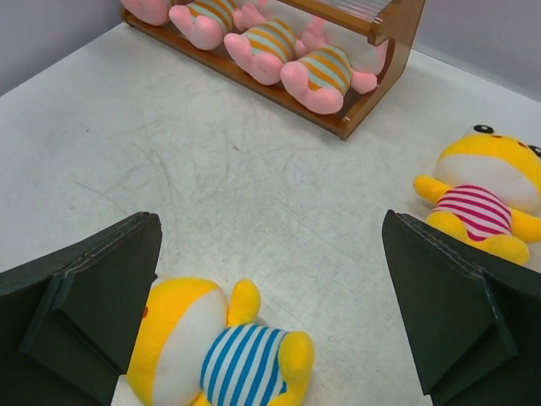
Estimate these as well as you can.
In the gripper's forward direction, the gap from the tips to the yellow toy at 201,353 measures 1.1 cm.
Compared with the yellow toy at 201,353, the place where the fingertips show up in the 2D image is higher.
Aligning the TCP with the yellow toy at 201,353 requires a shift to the left.
